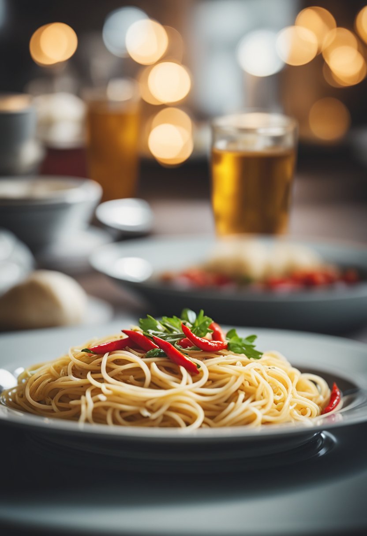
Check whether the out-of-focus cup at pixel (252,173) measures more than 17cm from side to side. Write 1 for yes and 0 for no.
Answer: 0
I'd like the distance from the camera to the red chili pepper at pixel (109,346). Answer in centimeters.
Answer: 71.9
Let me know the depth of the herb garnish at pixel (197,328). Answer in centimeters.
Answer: 72.7
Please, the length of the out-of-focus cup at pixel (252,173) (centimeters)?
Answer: 11.8
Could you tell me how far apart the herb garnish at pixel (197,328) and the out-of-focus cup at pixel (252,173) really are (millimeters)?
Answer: 355
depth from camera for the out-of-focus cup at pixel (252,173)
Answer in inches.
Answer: 41.4
